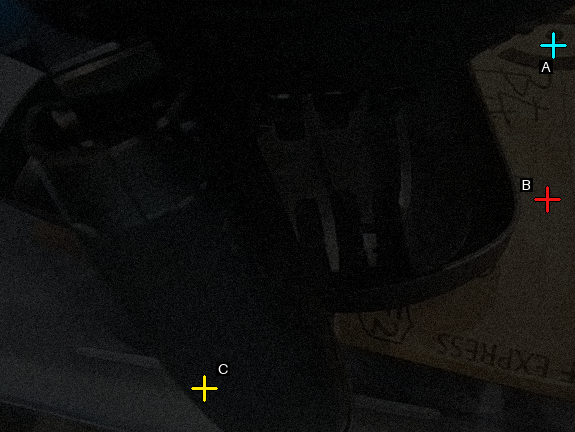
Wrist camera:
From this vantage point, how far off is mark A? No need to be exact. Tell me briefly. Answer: The estimated depth of mark A from the camera is 25cm.
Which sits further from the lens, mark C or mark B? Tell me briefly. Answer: For mark B versus mark C, the deeper object is mark B.
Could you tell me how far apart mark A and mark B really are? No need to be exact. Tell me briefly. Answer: A string stretched from mark A to mark B would measure 11cm.
